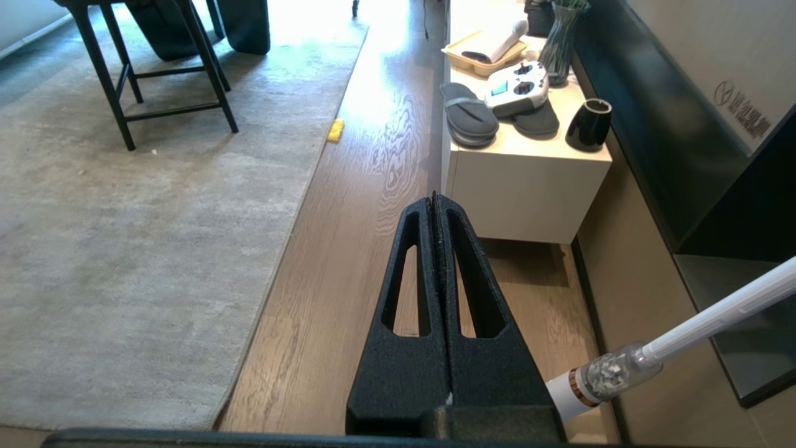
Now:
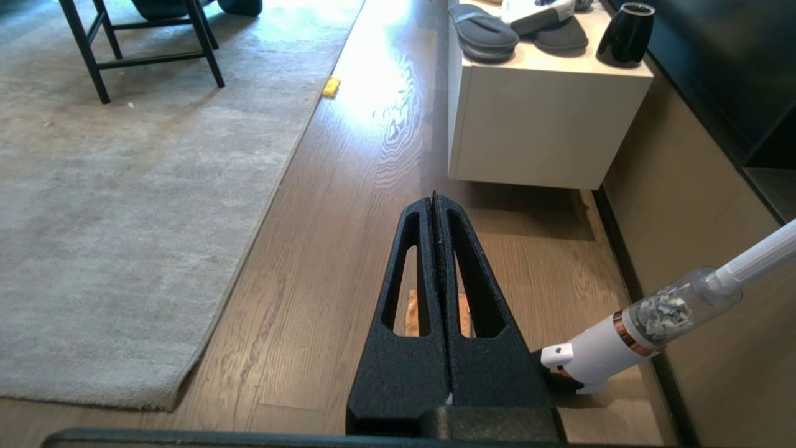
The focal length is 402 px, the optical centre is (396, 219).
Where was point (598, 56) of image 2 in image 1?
[567, 138]
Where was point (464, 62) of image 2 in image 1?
[452, 146]
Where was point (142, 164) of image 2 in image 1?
[168, 213]
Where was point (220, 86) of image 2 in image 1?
[234, 131]
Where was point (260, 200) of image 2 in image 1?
[274, 249]
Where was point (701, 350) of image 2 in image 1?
[644, 396]
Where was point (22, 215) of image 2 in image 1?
[67, 264]
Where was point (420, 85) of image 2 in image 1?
[417, 128]
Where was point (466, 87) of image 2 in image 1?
[454, 166]
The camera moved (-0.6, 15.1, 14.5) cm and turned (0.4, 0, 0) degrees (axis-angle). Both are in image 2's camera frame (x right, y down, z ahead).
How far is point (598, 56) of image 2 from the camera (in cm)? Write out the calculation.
In image 1: (567, 138)
Lens distortion: small
Without the rotation = (567, 138) rotated by (-0.4, 0, 0) degrees = (567, 141)
Shift in y = 141 - 56 = 85 px
Pixels from centre = 141 - 219 = -78 px
Depth = (focal length * move down - pixels from centre * move ahead) / shift = (402 * 15.1 - (-78) * 14.5) / 85 = (6070.2 - (-1131)) / 85 = 7201.2 / 85 = 84.7 cm
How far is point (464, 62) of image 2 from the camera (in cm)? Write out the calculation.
In image 1: (452, 146)
Lens distortion: small
Without the rotation = (452, 146) rotated by (-0.4, 0, 0) degrees = (452, 149)
Shift in y = 149 - 62 = 87 px
Pixels from centre = 149 - 219 = -70 px
Depth = (focal length * move down - pixels from centre * move ahead) / shift = (402 * 15.1 - (-70) * 14.5) / 87 = (6070.2 - (-1015)) / 87 = 7085.2 / 87 = 81.4 cm
